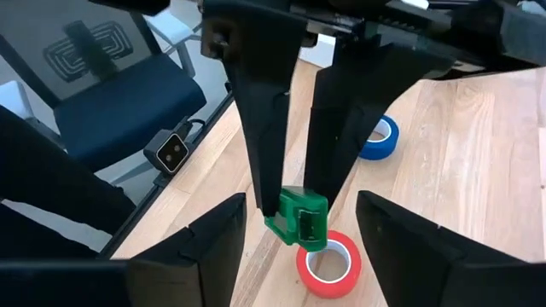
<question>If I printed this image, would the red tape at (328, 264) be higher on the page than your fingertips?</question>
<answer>No.</answer>
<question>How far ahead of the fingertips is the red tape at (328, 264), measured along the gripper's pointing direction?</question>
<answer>Something like 13.0 cm.</answer>
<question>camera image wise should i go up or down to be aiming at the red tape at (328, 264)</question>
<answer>Shift down, then it points at the red tape at (328, 264).</answer>
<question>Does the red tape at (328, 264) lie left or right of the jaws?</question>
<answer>Pretty sure it's right.</answer>
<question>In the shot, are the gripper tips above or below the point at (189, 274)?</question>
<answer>In the shot, the gripper tips are above the point at (189, 274).</answer>
